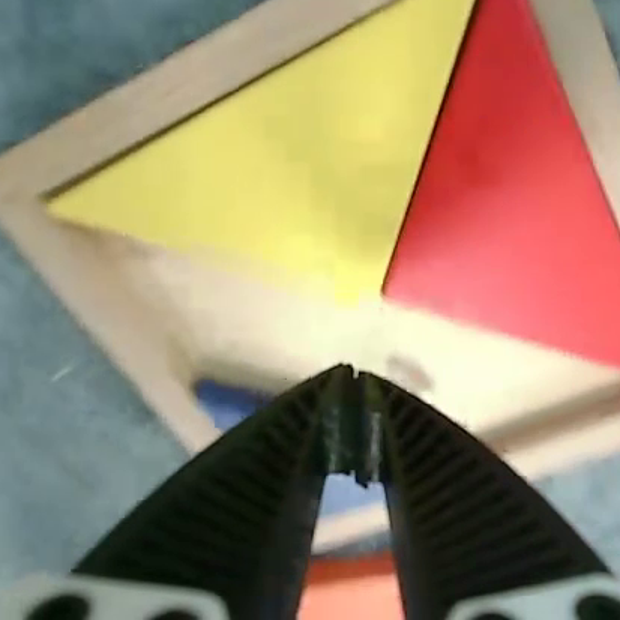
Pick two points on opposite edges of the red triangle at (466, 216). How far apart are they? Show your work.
Real span ≈ 4.1 cm
Opposite edges: (395, 245), (594, 167)
Apparent span = √((594 − 395)² + (245 − 167)²) = 214 px
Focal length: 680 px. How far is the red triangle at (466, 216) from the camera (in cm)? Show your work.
Distance = focal length × real span / apparent span = 680 × 4.1 / 214 = 13.0 cm
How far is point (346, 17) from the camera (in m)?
0.12
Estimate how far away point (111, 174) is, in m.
0.13
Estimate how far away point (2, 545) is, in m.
0.19
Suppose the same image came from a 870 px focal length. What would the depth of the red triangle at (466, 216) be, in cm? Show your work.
Distance = focal length × real span / apparent span = 870 × 4.1 / 214 = 16.7 cm
